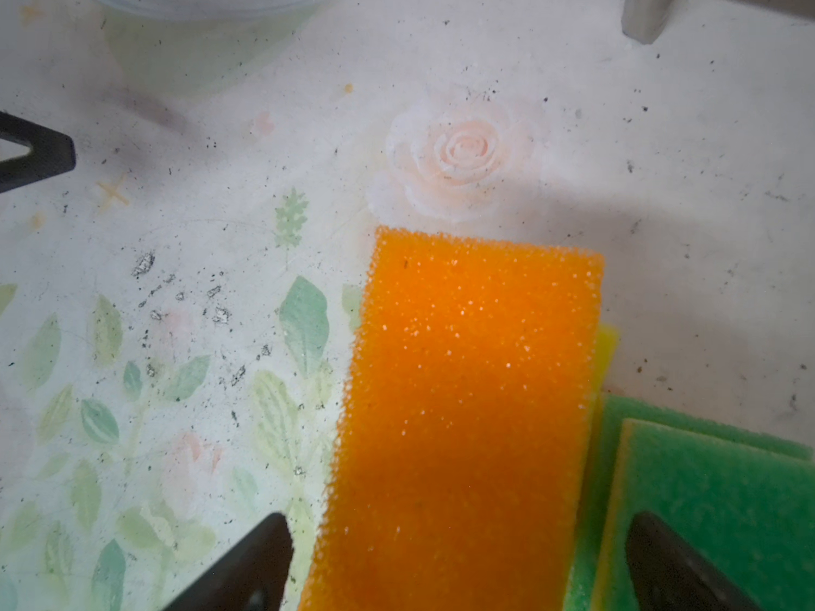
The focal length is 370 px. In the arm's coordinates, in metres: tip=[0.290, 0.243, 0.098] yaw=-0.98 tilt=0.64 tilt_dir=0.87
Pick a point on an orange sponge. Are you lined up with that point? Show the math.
Orange sponge: at (472, 403)
Spot straight below the gripper: (465, 524)
Error right in the picture: about 0.002 m
Error up in the picture: about 0.030 m
Picture right, in the arm's axes = (cos(yaw), sin(yaw)) = (cos(-0.98), sin(-0.98)) = (0.557, -0.830)
Picture up, in the arm's axes = (-sin(yaw), cos(yaw)) = (0.830, 0.557)
Move = error right * picture right + error up * picture up = 0.002 * (0.557, -0.830) + 0.030 * (0.830, 0.557) = (0.026, 0.015) m
New position = tip + move = (0.290, 0.243) + (0.026, 0.015) = (0.316, 0.258) m
Length of the move = sqrt(0.026^2 + 0.015^2) = 0.030 m
Lined up (within 0.02 m)? 0.030 >= 0.02, so no
